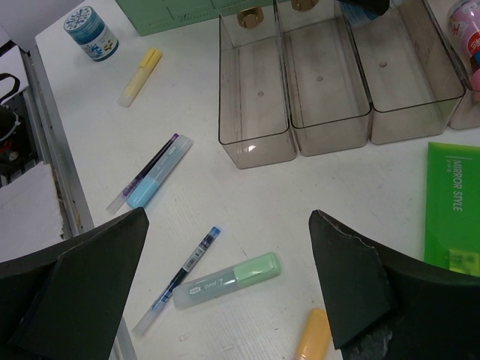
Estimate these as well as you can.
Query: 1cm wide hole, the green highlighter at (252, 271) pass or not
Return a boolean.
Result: False
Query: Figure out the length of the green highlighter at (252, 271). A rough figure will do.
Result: 12cm.
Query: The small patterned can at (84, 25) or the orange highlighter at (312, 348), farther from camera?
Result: The small patterned can.
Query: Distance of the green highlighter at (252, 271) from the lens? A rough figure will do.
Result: 29cm.
